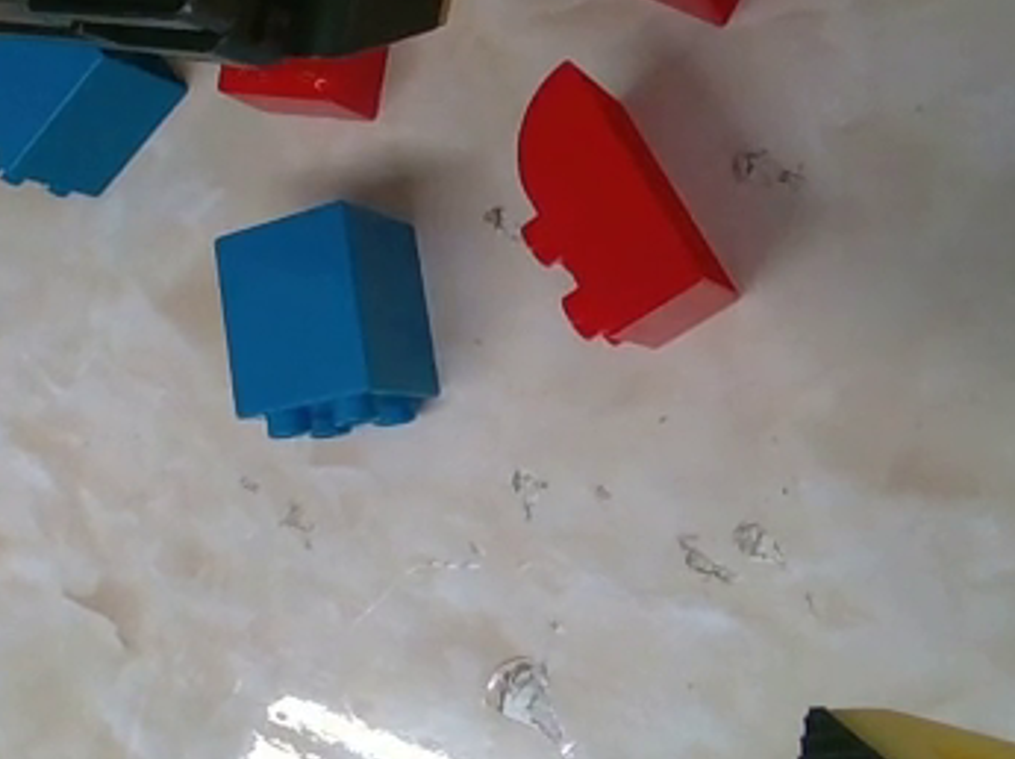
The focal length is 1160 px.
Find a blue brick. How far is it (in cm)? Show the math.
Position in the image: (322, 286)
Opposite edges: (309, 213), (343, 434)
Size in pixels = √((343 - 309)² + (434 - 213)²) = 224 px
Physical size ≈ 4.5 cm
Depth = focal length × physical size / size in pixels = 1160 × 4.5 / 224 = 23.3 cm
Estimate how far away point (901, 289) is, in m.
0.207
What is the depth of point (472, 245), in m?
0.248
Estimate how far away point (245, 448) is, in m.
0.272
